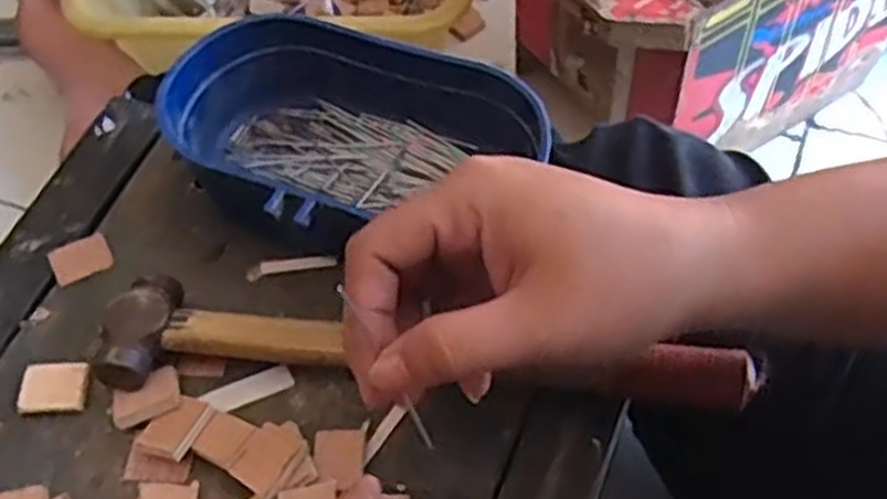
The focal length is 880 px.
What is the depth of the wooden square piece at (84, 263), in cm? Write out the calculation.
Edge pixels: (51, 271), (109, 247)
True size ≈ 2.7 cm
Apparent size = √((109 − 51)² + (271 − 247)²) = 63 px
Distance = focal length × true size ÷ apparent size = 880 × 2.7 ÷ 63 = 37.7 cm
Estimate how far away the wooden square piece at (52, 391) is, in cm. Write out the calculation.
Edge pixels: (19, 388), (87, 388)
True size ≈ 2.6 cm
Apparent size = 87 − 19 = 68 px
Distance = focal length × true size ÷ apparent size = 880 × 2.6 ÷ 68 = 33.6 cm
